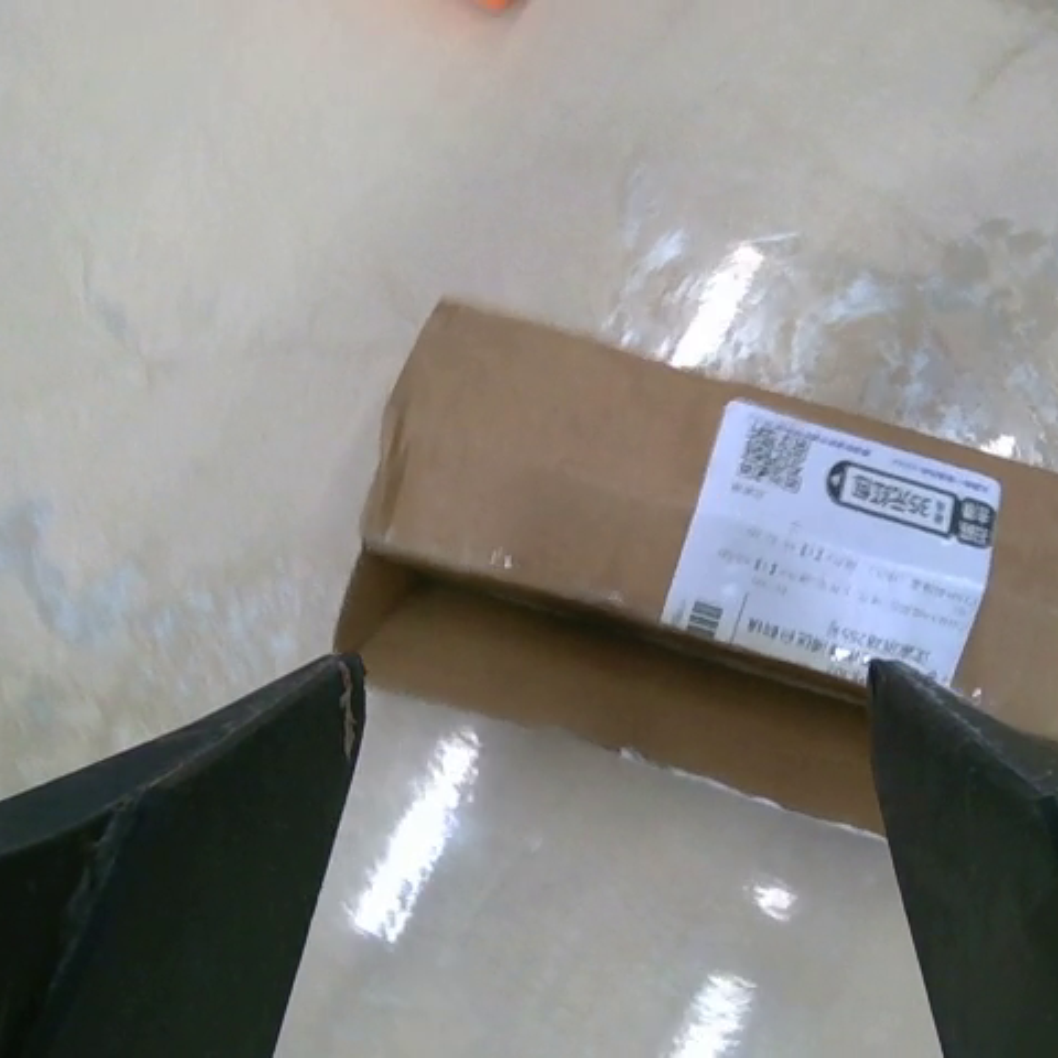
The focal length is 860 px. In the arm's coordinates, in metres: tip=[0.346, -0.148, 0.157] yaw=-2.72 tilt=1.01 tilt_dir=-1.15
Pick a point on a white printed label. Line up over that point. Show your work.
White printed label: at (838, 549)
Where the gripper would land: (626, 681)
Offset right in the picture ~ 0.054 m
Offset up in the picture ~ 0.033 m
Picture right, in the arm's axes = (cos(yaw), sin(yaw)) = (cos(-2.72), sin(-2.72)) = (-0.912, -0.409)
Picture up, in the arm's axes = (-sin(yaw), cos(yaw)) = (0.409, -0.912)
Move = offset right * picture right + offset up * picture up = 0.054 * (-0.912, -0.409) + 0.033 * (0.409, -0.912) = (-0.036, -0.052) m
Goal = tip + move = (0.346, -0.148) + (-0.036, -0.052) = (0.310, -0.200) m
Length of the move = sqrt((-0.036)**2 + (-0.052)**2) = 0.063 m
Already lined up (within 0.02 m)? 0.063 >= 0.02, so no
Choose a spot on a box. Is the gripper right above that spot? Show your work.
Box: at (609, 556)
Where the gripper would land: (626, 681)
Offset right in the picture ~ -0.004 m
Offset up in the picture ~ 0.031 m
Picture right, in the arm's axes = (cos(yaw), sin(yaw)) = (cos(-2.72), sin(-2.72)) = (-0.912, -0.409)
Picture up, in the arm's axes = (-sin(yaw), cos(yaw)) = (0.409, -0.912)
Move = offset right * picture right + offset up * picture up = -0.004 * (-0.912, -0.409) + 0.031 * (0.409, -0.912) = (0.016, -0.027) m
Goal = tip + move = (0.346, -0.148) + (0.016, -0.027) = (0.362, -0.175) m
Length of the move = sqrt(0.016**2 + (-0.027)**2) = 0.031 m
Lined up (within 0.02 m)? 0.031 >= 0.02, so no
